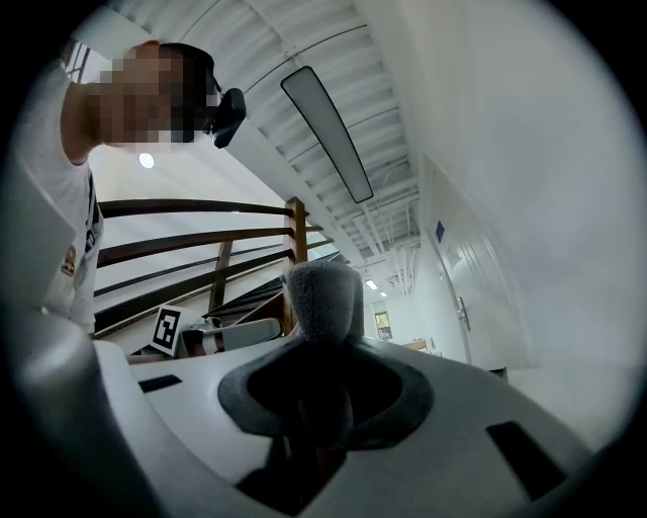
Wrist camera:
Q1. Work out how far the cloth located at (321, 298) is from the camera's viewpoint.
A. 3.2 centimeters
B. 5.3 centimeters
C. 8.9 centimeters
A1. C.

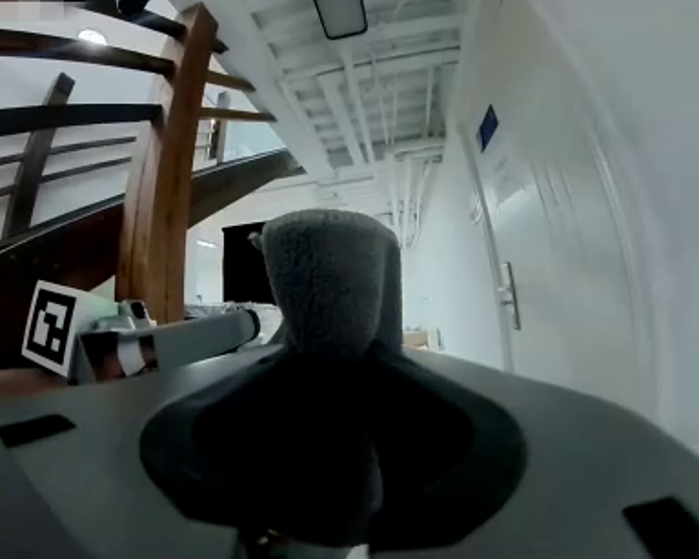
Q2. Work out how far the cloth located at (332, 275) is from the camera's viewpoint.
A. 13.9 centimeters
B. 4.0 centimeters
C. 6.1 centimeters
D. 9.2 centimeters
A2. D.

